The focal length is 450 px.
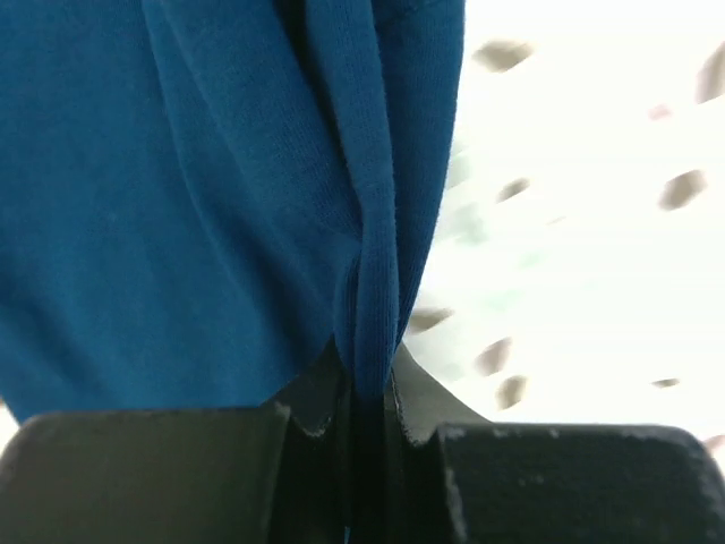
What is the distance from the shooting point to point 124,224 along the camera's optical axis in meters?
0.183

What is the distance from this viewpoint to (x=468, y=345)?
0.203 metres

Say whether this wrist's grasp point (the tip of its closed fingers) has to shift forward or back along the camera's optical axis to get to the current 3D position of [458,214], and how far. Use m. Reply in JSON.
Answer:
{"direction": "forward", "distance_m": 0.028}

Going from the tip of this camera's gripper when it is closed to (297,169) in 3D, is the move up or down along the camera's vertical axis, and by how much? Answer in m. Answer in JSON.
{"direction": "up", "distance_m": 0.049}

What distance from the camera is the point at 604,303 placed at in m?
0.196

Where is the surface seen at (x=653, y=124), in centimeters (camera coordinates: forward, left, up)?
(16.5, -10.5, 5.8)

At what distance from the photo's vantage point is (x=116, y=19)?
0.149 meters

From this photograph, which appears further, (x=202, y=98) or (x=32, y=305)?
(x=32, y=305)

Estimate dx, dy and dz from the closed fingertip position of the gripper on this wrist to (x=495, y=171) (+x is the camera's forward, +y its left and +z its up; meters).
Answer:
(0.021, -0.049, 0.059)

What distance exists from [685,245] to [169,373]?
230 mm

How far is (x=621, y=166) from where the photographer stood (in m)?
0.171

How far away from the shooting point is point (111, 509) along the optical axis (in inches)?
1.18

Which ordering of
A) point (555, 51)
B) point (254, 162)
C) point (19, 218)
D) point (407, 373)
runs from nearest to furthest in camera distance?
point (407, 373) → point (254, 162) → point (555, 51) → point (19, 218)

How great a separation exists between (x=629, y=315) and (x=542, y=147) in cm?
8.9

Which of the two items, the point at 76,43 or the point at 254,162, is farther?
the point at 76,43

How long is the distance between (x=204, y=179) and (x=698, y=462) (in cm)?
16.2

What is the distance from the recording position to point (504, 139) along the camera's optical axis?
16.6cm

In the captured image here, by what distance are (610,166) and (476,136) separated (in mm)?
54

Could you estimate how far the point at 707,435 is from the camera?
0.230 meters

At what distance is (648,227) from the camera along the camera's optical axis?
0.182 meters

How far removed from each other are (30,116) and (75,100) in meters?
0.020

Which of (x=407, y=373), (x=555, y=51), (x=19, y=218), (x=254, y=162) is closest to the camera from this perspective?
(x=407, y=373)

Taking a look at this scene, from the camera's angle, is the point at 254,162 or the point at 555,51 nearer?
the point at 254,162

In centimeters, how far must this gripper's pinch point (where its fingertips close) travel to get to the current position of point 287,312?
3.9

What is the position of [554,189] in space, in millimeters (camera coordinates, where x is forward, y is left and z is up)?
(174, -72, 35)

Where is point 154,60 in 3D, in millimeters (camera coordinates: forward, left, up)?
(151, 75, 75)

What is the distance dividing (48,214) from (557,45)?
0.206 m
